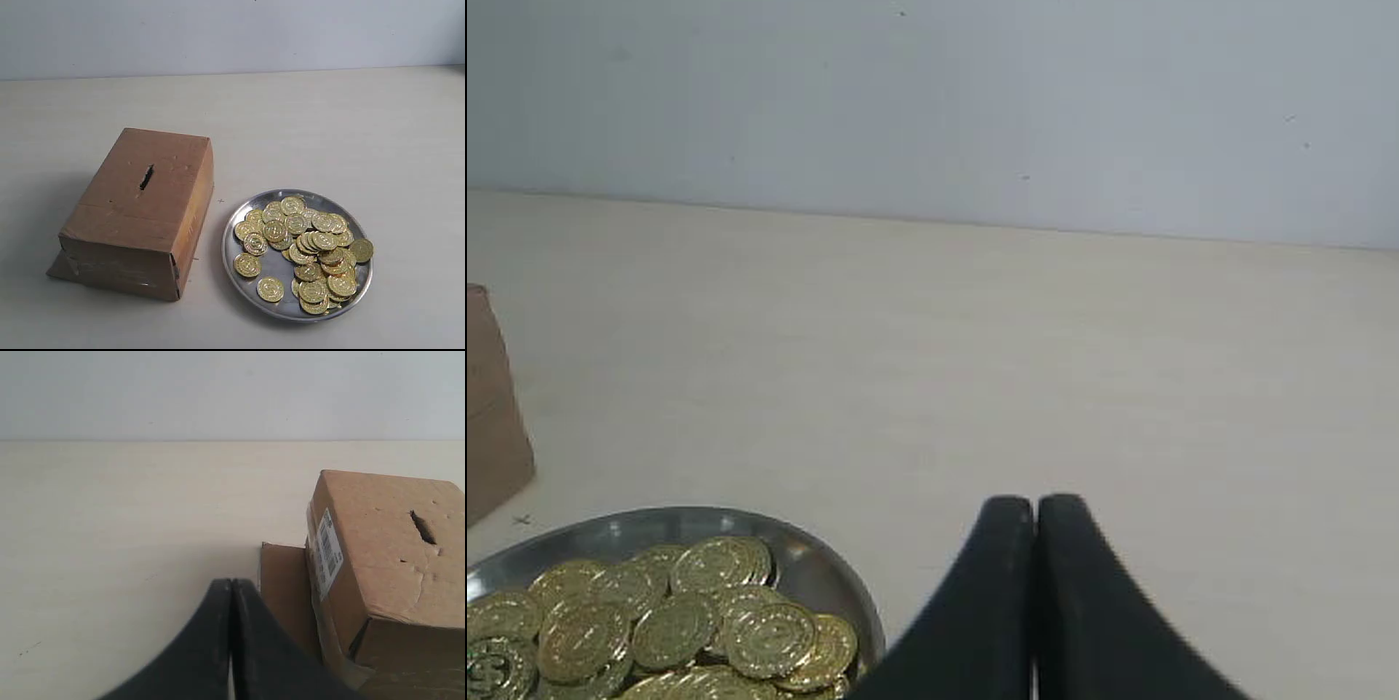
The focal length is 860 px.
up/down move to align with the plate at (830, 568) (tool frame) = down 16.4 centimetres
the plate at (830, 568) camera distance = 38.4 centimetres
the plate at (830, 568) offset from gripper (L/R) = left 8.6 centimetres
